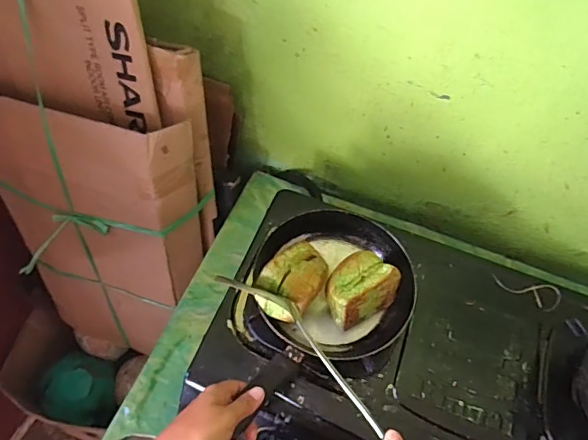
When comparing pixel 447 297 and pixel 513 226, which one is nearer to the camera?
pixel 447 297

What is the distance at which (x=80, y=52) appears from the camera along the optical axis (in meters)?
0.62

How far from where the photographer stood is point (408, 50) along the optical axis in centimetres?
64.1

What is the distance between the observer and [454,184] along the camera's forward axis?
805mm

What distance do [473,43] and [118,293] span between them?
2.600ft

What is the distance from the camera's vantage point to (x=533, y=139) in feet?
2.23

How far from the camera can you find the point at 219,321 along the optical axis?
2.162ft

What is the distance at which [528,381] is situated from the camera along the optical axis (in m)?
0.64

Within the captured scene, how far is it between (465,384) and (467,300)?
0.12 m

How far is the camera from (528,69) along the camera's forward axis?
60.4 cm

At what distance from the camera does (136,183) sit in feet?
2.33

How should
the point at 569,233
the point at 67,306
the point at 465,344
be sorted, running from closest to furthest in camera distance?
1. the point at 465,344
2. the point at 569,233
3. the point at 67,306

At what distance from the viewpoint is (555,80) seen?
60.2 centimetres

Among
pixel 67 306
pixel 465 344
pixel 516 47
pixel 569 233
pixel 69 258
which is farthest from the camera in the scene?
pixel 67 306

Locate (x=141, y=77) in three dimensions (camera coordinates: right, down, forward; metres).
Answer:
(-0.201, -0.189, 0.626)

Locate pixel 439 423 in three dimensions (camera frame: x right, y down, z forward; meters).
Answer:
(0.186, 0.261, 0.606)

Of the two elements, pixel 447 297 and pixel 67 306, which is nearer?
pixel 447 297

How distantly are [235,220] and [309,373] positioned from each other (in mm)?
341

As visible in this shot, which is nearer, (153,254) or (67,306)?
(153,254)

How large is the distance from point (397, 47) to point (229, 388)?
0.48 metres

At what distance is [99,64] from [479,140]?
552 millimetres

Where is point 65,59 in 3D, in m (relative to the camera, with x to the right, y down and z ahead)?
(-0.306, -0.216, 0.635)

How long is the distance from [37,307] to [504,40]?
3.703 feet
